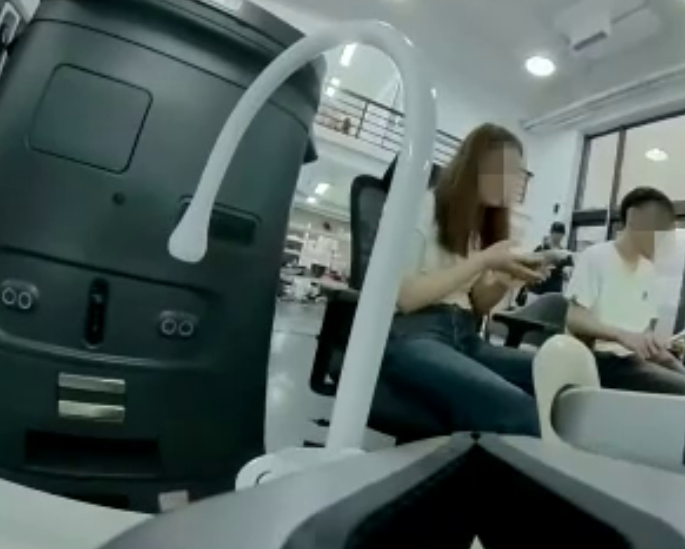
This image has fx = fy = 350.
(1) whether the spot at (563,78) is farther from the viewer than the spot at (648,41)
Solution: Yes
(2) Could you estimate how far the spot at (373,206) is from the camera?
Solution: Approx. 43.2 inches
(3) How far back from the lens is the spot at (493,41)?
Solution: Approx. 151.5 inches
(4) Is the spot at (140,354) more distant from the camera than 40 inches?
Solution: No
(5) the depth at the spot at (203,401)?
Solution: Approx. 21.7 inches
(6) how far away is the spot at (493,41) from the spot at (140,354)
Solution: Approx. 200.5 inches
